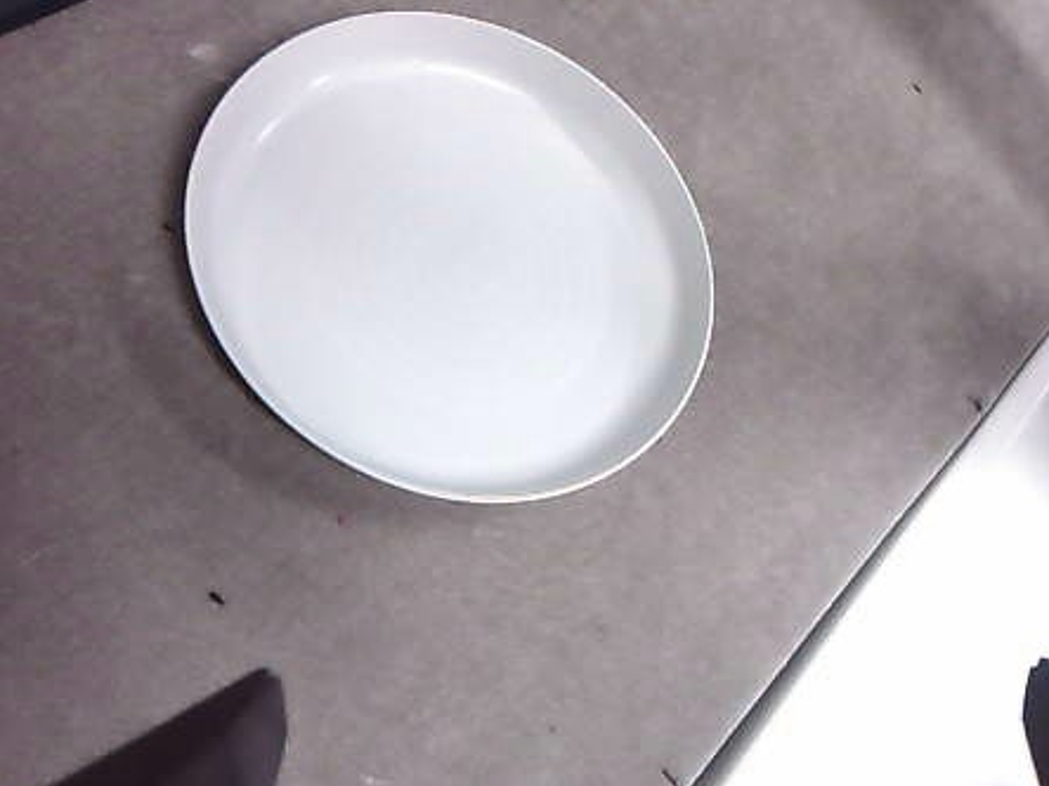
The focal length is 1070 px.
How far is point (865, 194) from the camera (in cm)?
49.3
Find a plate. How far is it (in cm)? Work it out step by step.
Location: (447, 246)
Opposite edges: (203, 133), (695, 379)
Span in the image = sqrt((695 - 203)^2 + (379 - 133)^2) = 550 px
True span ≈ 18.9 cm
Distance = focal length * true span / span in the image = 1070 * 18.9 / 550 = 36.8 cm
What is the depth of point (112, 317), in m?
0.338
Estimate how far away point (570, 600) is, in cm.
37.4
